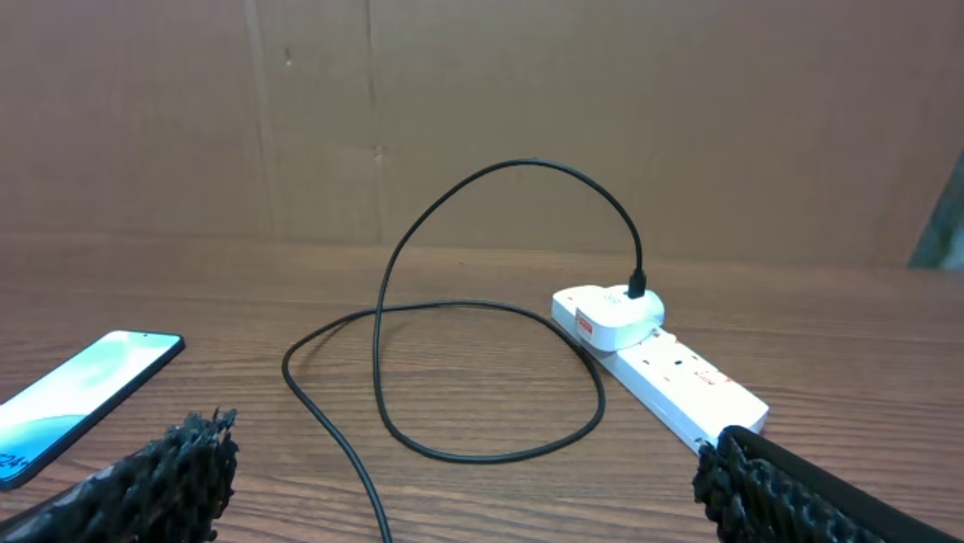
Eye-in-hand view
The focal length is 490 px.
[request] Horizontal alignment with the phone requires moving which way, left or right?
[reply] left
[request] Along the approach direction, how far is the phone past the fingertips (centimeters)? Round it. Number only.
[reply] 19
